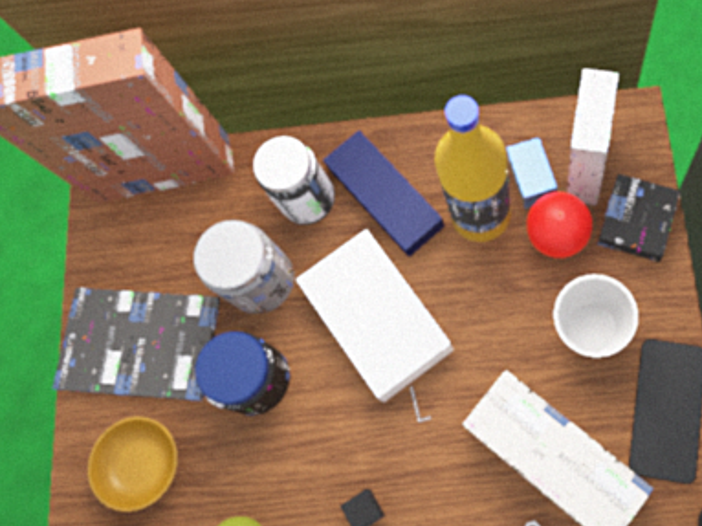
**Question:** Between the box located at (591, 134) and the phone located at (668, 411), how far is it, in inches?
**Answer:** about 13.1 in

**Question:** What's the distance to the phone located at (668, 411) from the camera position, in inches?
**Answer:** about 38.5 in

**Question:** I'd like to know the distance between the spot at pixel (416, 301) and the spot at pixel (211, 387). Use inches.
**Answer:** about 9.7 in

